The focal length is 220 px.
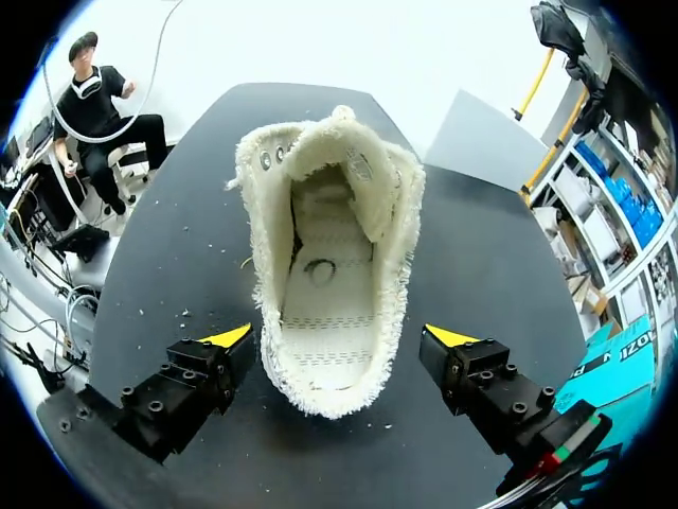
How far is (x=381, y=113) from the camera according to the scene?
0.421 m

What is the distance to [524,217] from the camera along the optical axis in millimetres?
326

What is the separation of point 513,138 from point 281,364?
448 millimetres

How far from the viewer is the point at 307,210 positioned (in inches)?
7.60

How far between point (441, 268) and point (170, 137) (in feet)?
6.536

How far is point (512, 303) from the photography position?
0.653 feet

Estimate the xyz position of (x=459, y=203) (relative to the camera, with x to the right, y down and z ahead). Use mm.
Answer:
(167, -69, 280)

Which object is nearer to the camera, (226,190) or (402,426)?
(402,426)

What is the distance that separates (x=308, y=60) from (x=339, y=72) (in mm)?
213

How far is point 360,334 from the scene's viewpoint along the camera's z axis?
0.141 metres

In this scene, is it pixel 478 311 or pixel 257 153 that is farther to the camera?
pixel 478 311

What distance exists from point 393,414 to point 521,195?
1.727 ft

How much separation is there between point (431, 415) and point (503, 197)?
15.70 inches

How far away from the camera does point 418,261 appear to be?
204 millimetres

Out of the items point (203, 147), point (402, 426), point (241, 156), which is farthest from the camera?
point (203, 147)

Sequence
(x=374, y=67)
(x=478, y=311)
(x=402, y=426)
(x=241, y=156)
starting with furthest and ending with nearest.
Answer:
(x=374, y=67) > (x=478, y=311) > (x=402, y=426) > (x=241, y=156)

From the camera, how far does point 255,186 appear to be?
0.096 metres

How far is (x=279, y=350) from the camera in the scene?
93mm

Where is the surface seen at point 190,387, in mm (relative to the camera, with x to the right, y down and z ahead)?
(-48, 43, 49)

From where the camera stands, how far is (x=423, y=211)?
0.814ft

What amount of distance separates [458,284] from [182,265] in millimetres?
251

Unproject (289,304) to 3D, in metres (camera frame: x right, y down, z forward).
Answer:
(-0.034, 0.036, 0.145)

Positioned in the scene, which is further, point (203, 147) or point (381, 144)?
point (203, 147)
